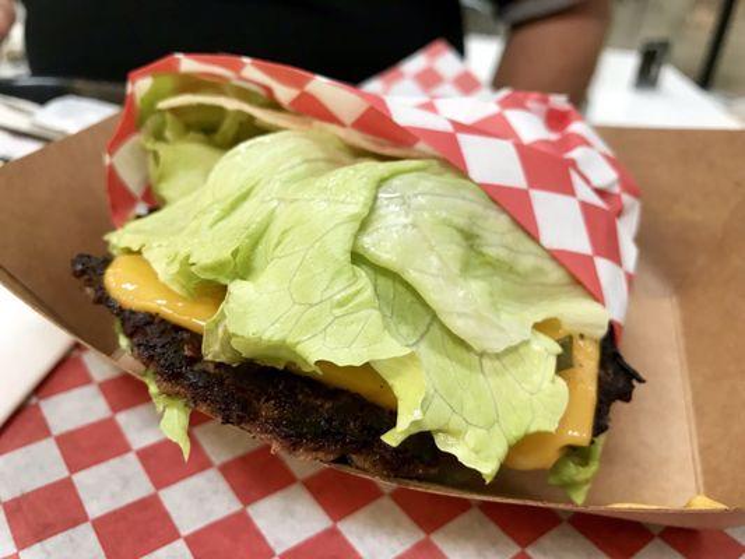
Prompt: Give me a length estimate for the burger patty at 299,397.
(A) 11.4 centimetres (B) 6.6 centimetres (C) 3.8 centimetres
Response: A

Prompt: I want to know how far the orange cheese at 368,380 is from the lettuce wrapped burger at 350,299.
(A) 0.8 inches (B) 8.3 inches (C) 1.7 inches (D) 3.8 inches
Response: A

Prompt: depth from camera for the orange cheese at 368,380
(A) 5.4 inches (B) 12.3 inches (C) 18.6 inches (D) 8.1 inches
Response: D

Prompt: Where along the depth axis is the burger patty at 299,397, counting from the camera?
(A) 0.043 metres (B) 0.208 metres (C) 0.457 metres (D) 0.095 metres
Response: B

